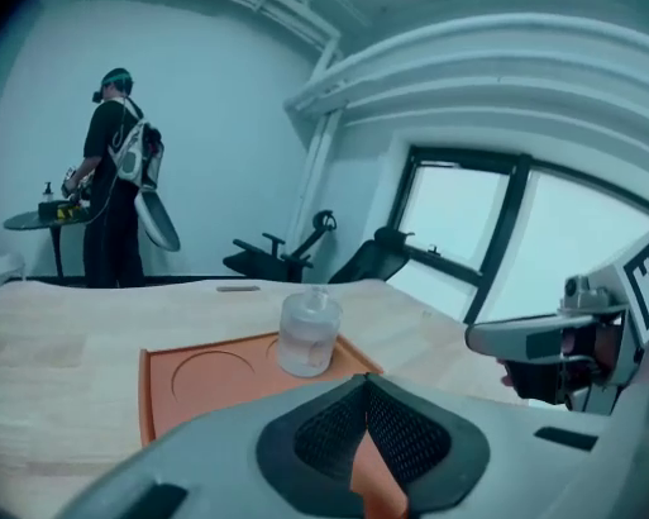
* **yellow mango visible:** Nope.
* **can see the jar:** Yep.
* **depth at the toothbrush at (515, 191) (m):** Toothbrush not found.
